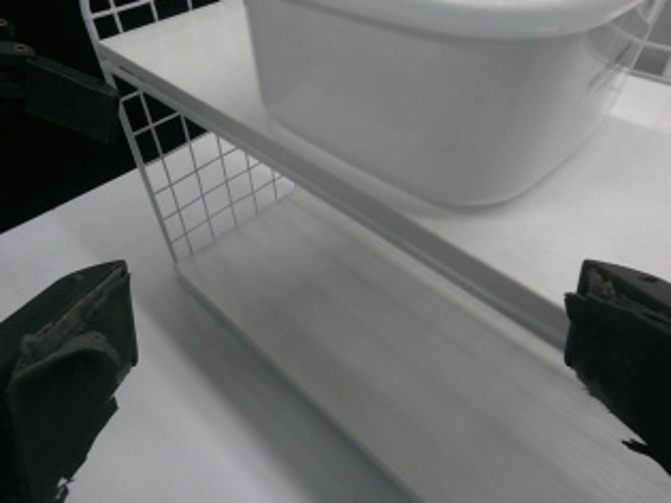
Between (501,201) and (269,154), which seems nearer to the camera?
(501,201)

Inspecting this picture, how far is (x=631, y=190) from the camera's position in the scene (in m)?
0.158

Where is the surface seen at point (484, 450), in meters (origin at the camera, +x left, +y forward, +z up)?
(-0.089, 0.280, -0.119)

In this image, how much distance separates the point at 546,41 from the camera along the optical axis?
0.110 metres

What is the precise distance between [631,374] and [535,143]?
76 millimetres

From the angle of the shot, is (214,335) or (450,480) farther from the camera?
(214,335)

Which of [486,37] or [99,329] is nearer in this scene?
[99,329]

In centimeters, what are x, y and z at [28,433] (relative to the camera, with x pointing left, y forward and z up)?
(4.0, 5.8, -2.4)

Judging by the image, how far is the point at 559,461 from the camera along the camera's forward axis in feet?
0.904

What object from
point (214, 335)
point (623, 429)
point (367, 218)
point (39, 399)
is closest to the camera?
point (39, 399)

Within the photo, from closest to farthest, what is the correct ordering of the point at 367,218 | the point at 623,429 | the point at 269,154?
the point at 367,218 < the point at 269,154 < the point at 623,429

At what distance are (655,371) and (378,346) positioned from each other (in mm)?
262

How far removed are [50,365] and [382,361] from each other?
0.278 meters

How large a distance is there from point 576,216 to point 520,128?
1.54 inches

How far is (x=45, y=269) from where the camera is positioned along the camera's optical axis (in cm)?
40.6

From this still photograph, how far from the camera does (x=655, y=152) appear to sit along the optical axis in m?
0.174

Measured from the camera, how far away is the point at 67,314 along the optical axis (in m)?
0.068

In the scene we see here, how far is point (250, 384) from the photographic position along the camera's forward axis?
12.92 inches

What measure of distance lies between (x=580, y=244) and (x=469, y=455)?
0.608ft

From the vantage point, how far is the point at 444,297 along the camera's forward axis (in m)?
0.361

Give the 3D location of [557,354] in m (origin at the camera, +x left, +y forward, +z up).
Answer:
(-0.151, 0.325, -0.071)

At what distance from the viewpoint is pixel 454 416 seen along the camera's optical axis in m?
0.295
